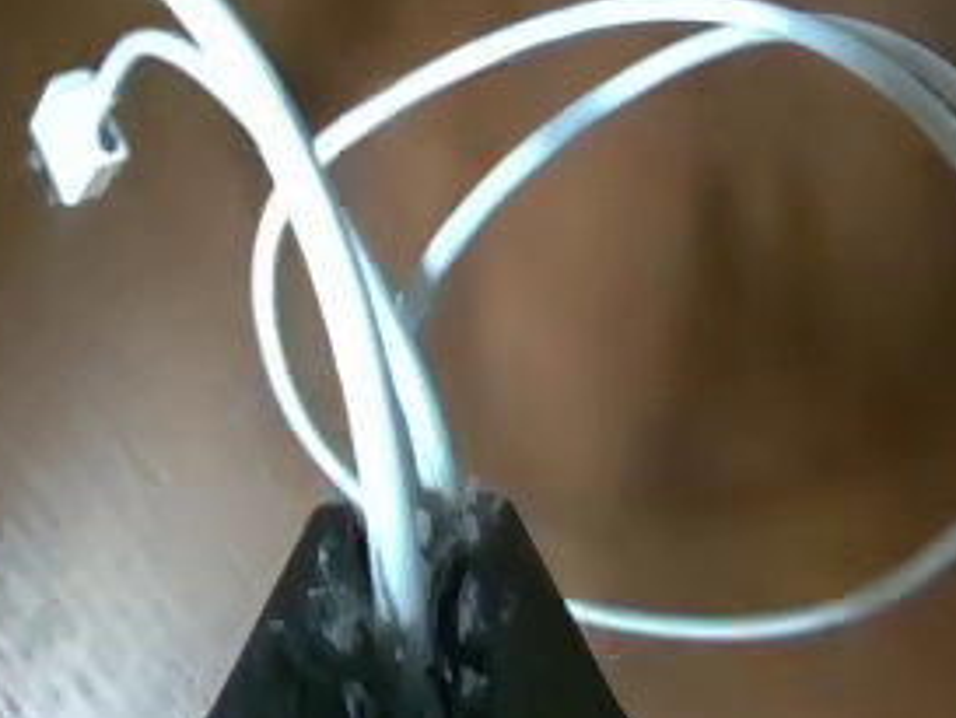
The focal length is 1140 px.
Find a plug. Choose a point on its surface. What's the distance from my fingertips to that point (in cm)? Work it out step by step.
Where the fingertips would meet: at (383, 633), depth ≈ 9.5 cm
Plug: at (82, 152), depth ≈ 21.6 cm
Forward = object depth − fingertip depth = 21.6 − 9.5 = 12.1 cm
Right of the fingertips ≈ -5.7 cm
Down from the fingertips ≈ -4.7 cm
Distance = √(forward² + right² + down²) = √(12.1² + (-5.7)² + (-4.7)²) = 14.2 cm
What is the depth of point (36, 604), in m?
0.203
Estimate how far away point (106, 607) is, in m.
0.202
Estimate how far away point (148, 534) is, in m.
0.204
